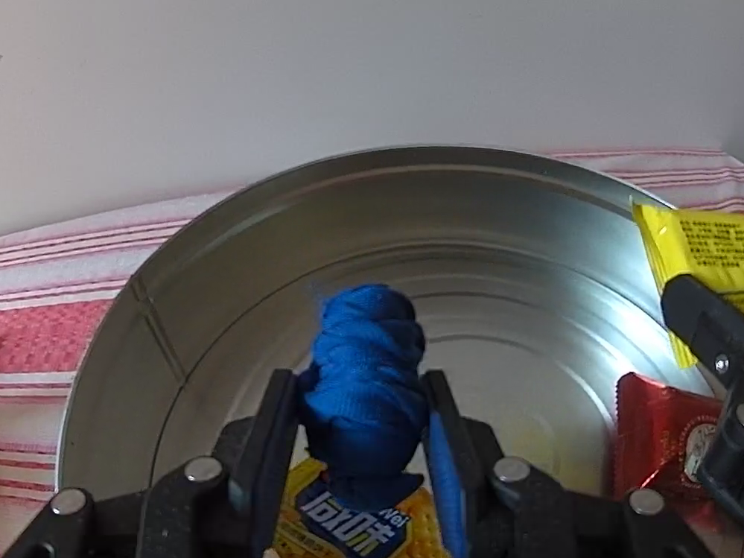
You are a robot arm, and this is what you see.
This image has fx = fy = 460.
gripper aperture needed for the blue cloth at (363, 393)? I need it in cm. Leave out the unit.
2.8
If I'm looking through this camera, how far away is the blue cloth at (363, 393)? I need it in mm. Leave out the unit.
97
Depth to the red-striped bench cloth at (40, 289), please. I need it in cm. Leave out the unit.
24.2
